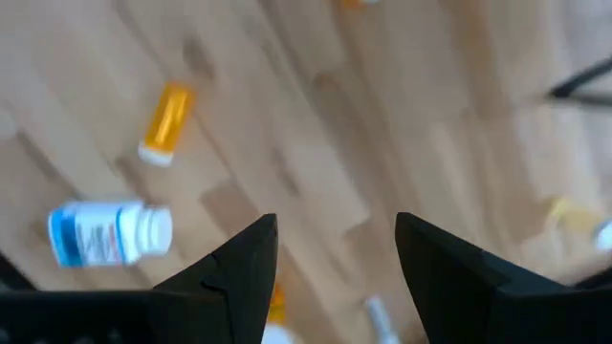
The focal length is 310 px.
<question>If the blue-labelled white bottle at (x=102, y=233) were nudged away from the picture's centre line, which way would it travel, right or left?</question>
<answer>Left</answer>
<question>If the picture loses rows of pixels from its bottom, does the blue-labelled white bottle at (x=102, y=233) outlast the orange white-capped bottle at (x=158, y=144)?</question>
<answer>No</answer>
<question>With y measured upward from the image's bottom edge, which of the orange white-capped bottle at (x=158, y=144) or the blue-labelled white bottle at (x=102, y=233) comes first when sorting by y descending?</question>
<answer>The orange white-capped bottle</answer>
